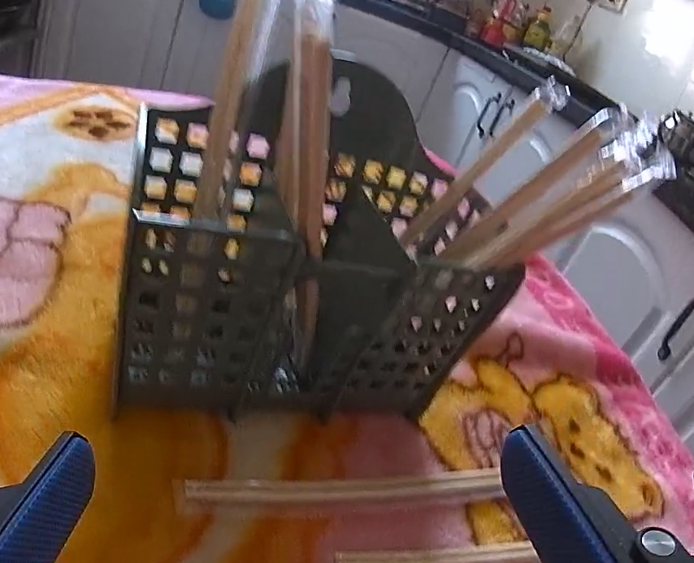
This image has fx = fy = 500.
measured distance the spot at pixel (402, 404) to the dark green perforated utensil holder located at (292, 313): 10.3 centimeters
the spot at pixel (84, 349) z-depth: 22.7 centimeters
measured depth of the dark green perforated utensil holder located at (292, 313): 21.0 centimeters
